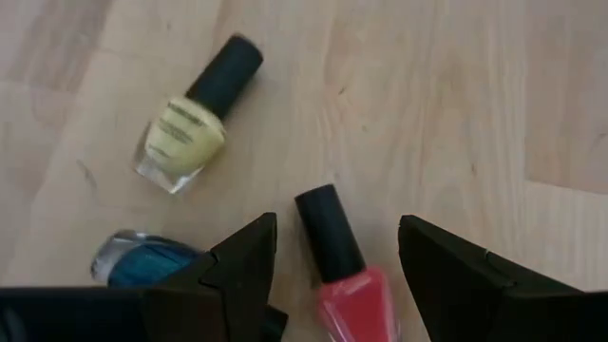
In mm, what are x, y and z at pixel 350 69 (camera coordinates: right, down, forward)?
(19, -45, 134)

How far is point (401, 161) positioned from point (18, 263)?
5.70 inches

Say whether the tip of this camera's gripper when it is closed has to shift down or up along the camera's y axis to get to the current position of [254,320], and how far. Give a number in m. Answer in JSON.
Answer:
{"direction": "down", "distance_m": 0.020}

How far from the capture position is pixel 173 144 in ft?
0.341

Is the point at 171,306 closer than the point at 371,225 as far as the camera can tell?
Yes

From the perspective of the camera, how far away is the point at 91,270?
10.4 centimetres

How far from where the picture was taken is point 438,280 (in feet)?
0.256

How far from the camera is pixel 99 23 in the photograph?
0.412 ft

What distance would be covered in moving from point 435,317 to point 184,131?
0.095 metres

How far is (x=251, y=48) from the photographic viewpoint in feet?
0.383

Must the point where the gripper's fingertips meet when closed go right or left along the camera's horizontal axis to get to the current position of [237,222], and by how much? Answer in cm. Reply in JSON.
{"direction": "left", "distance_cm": 3.6}

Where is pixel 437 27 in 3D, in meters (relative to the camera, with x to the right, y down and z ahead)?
(0.063, -0.069, 0.144)

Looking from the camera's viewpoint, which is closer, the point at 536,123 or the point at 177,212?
the point at 177,212

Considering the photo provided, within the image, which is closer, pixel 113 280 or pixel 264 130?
pixel 113 280

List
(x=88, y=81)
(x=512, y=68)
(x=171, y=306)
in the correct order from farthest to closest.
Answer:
1. (x=512, y=68)
2. (x=88, y=81)
3. (x=171, y=306)

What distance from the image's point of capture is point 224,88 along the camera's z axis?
11.2 cm

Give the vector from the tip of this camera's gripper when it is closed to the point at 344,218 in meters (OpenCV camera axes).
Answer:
(0.004, -0.002, 0.002)

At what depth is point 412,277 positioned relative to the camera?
0.092 metres

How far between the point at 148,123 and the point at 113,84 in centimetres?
2.2

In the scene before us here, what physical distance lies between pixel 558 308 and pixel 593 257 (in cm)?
11.8

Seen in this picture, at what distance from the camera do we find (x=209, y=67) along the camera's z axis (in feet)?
0.371

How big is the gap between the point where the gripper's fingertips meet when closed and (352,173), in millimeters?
25

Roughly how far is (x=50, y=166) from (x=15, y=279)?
0.130ft

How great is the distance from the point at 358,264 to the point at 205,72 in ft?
0.291

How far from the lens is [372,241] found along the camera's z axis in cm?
11.9

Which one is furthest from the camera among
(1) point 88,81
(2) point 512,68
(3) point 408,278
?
(2) point 512,68

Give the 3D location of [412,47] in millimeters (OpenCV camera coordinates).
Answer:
(49, -58, 140)
